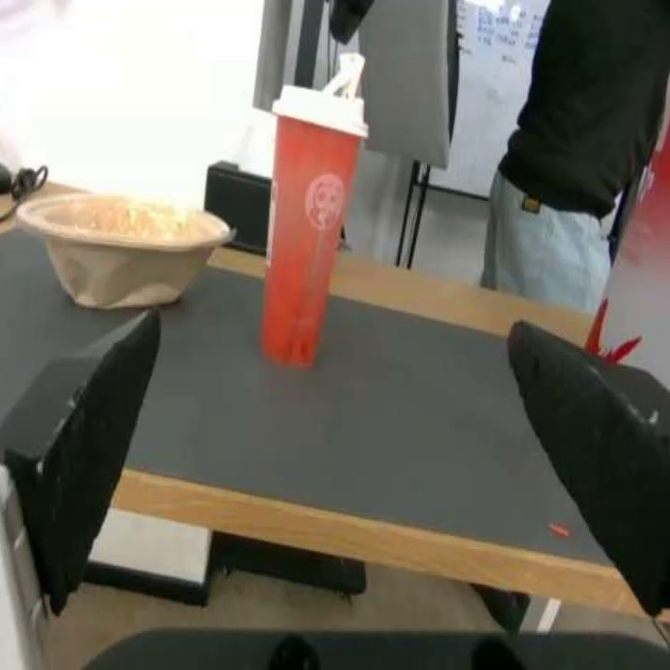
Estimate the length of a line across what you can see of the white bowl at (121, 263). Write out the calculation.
Real span ≈ 12.6 cm
Endpoints: (118, 306), (128, 198)
Apparent span = sqrt((128 - 118)^2 + (306 - 198)^2) = 108 px
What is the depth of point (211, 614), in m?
1.179
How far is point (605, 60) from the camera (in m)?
1.186
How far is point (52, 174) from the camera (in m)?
0.914
